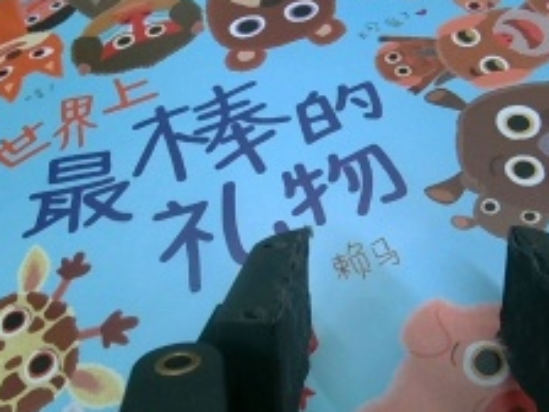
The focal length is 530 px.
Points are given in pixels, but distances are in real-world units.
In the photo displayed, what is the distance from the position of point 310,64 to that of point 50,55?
9.0 centimetres

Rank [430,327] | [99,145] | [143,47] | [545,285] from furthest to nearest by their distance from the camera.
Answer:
[143,47], [99,145], [430,327], [545,285]

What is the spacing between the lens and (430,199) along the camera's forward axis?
4.93 inches

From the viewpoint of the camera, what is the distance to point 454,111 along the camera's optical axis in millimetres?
140

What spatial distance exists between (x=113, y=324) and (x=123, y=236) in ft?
0.079

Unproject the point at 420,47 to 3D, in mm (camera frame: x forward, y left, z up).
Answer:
(158, -44, 47)

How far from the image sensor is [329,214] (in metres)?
0.130

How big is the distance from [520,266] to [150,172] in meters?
0.104

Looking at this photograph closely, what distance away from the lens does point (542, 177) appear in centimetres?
12.1

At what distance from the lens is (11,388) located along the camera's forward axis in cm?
12.3

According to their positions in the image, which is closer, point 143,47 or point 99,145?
point 99,145

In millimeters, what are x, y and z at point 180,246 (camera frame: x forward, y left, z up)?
(135, 22, -10)

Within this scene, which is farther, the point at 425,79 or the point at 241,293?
the point at 425,79

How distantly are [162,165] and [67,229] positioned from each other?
1.14 inches

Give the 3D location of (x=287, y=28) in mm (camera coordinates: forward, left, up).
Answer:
(176, -5, 57)

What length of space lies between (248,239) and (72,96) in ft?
0.276

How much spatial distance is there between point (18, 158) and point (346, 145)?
95mm

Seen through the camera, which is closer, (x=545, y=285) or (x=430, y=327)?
(x=545, y=285)

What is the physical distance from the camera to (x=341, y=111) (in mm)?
149

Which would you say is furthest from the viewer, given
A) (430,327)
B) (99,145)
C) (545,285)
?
(99,145)

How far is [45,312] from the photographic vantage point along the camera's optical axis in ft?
0.436

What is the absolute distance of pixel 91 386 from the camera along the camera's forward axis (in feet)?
0.389

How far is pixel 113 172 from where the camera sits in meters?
0.155
